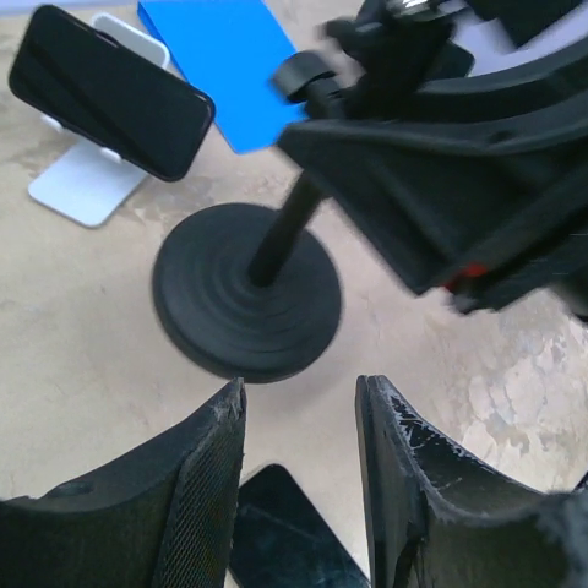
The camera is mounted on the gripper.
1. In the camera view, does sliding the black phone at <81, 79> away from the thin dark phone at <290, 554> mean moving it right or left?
left
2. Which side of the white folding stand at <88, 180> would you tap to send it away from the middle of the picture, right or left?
right
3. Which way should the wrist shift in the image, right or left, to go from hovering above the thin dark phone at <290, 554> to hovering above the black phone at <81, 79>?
left
